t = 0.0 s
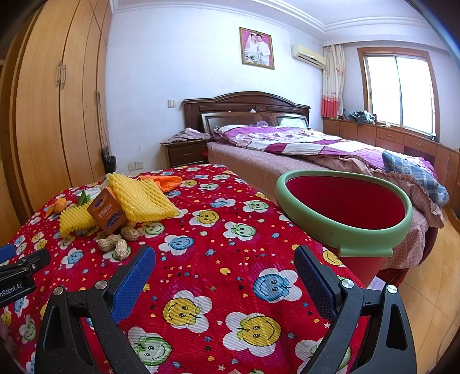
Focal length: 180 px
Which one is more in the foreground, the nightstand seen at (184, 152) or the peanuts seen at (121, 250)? the peanuts
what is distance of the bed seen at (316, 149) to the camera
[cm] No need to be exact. about 89 cm
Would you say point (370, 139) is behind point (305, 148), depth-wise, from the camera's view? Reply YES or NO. YES
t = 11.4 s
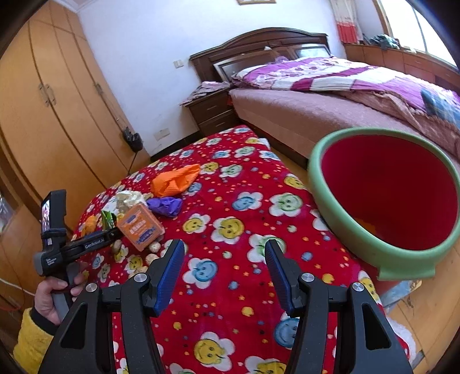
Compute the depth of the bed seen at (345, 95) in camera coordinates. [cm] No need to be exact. about 63 cm
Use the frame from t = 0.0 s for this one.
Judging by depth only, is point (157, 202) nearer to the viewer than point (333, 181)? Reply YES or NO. YES
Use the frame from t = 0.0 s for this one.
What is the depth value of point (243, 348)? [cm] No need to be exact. about 8 cm
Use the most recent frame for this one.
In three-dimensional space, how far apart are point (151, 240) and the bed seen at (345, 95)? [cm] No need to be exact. about 98 cm
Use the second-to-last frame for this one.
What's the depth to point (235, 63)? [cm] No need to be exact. about 188 cm
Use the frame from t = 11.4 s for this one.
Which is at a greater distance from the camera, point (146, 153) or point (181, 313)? point (146, 153)
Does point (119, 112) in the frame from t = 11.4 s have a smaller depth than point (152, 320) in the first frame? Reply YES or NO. NO
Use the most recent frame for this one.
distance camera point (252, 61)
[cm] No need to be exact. about 154 cm
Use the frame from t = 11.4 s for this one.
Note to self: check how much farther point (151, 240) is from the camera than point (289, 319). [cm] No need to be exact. about 10 cm
